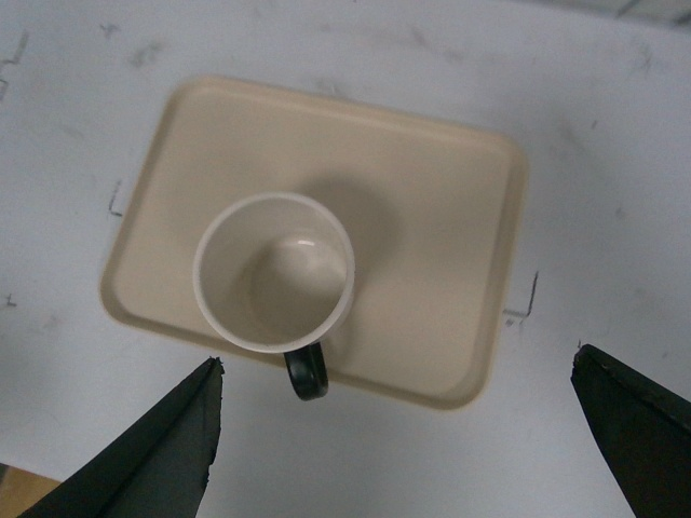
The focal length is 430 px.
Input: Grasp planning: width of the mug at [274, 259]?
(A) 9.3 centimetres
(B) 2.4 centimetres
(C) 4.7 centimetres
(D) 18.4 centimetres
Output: A
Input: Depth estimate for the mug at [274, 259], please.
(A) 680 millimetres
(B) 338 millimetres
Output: B
